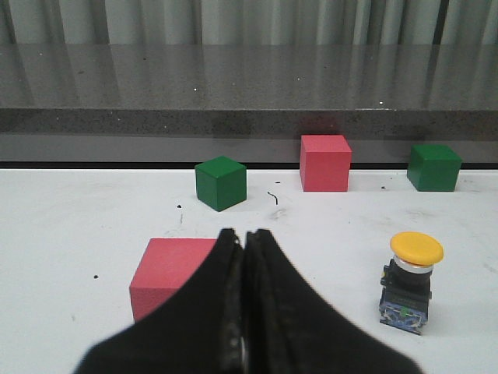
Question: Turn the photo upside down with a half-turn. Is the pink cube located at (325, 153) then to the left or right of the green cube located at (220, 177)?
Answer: Left

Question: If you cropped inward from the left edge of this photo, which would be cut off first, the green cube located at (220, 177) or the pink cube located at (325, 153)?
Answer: The green cube

